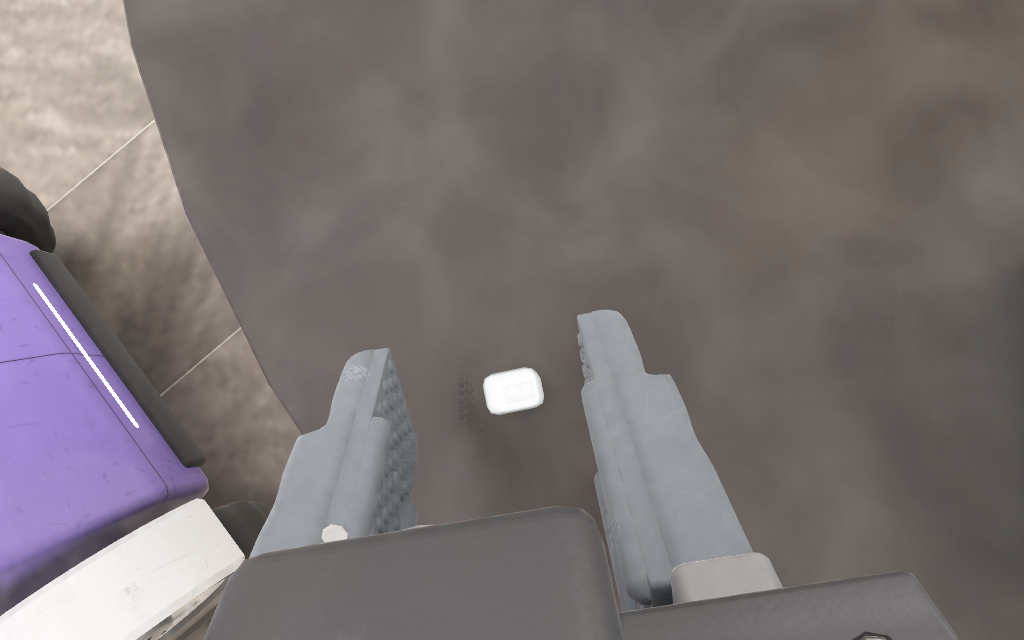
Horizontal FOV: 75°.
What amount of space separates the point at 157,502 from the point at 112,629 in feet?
0.44

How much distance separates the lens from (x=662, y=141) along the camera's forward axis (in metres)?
0.23

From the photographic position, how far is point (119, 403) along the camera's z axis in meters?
0.64

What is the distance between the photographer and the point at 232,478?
2.675 feet

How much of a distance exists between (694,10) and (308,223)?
0.504 feet

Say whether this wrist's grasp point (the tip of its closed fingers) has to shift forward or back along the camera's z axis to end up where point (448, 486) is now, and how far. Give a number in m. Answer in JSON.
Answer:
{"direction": "forward", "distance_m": 0.060}

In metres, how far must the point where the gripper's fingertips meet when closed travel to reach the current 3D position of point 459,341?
0.07

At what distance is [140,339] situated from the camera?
0.85 meters

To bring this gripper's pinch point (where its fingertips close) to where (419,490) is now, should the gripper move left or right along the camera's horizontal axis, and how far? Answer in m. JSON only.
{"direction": "left", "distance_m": 0.026}

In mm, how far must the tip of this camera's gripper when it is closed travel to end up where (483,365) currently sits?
64

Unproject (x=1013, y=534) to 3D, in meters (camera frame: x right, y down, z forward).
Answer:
(0.152, 0.065, 0.201)

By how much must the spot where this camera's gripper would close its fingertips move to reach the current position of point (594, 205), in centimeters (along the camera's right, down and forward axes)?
(3.2, -5.3, 6.7)

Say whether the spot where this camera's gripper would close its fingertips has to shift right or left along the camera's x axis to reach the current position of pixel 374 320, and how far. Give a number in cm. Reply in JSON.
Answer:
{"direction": "left", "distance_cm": 4.3}

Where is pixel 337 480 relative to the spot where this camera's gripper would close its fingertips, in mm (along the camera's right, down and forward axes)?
(-25, 13, -45)

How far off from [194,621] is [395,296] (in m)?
0.70

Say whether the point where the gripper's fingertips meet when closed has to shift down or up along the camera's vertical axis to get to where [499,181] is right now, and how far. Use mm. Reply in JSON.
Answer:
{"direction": "up", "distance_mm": 62}

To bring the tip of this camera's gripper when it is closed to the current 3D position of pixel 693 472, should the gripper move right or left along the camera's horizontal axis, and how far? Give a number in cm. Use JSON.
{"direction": "right", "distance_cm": 3.1}

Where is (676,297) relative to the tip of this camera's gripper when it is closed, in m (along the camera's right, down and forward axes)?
(0.059, -0.022, 0.061)

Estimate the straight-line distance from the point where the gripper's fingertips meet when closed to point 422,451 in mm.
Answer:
73

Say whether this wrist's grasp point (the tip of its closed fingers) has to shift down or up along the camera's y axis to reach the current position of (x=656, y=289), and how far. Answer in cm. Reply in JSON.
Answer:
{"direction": "up", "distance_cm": 2.4}
